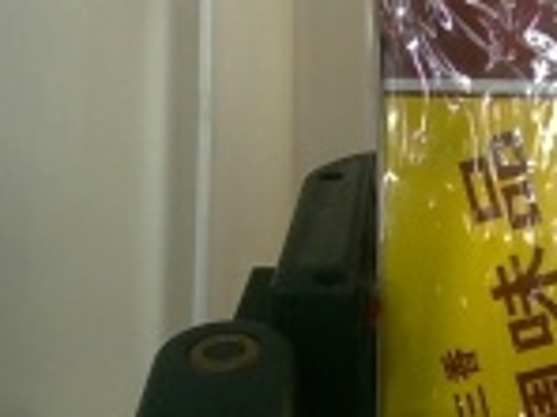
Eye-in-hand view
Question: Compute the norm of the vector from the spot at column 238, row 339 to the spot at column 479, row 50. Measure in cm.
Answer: Somewhere around 3.5 centimetres.

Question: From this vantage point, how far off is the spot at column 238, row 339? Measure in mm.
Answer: Depth: 77 millimetres.

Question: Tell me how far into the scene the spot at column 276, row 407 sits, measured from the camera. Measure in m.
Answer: Approximately 0.067 metres.

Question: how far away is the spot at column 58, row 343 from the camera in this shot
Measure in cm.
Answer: 15.5 centimetres, roughly.

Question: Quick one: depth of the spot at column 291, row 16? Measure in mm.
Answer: Maybe 202 millimetres.

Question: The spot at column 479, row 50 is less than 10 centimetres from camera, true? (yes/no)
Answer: Yes.

